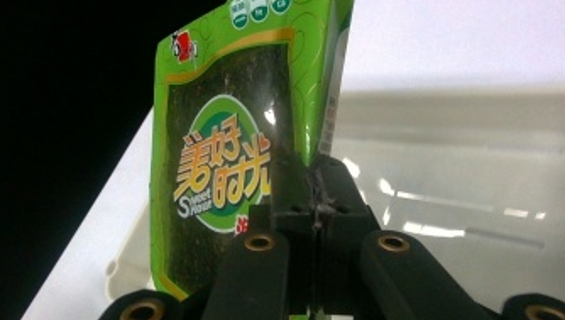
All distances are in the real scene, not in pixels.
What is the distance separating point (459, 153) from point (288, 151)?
0.165m

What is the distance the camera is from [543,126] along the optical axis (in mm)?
206

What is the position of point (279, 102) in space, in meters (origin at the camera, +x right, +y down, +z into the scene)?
(-0.001, -0.018, 0.117)

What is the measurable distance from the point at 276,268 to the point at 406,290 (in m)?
0.022

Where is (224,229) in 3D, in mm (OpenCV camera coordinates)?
(-23, 27, 144)

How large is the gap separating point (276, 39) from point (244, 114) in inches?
1.19

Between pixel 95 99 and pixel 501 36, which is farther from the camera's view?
pixel 95 99

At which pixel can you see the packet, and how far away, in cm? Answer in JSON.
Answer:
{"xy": [227, 144], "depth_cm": 14.6}

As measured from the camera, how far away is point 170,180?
0.588 feet

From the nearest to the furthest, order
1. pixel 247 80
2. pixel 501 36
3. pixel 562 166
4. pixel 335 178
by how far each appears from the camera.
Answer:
pixel 335 178
pixel 247 80
pixel 562 166
pixel 501 36

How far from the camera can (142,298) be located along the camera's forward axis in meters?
0.059

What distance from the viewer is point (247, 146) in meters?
0.132

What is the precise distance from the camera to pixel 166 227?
179mm

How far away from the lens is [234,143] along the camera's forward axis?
14.1 centimetres

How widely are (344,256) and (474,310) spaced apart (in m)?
0.028

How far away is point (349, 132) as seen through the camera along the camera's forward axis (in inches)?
11.33

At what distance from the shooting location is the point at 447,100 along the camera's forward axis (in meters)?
0.222

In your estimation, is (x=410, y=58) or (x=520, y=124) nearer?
(x=520, y=124)
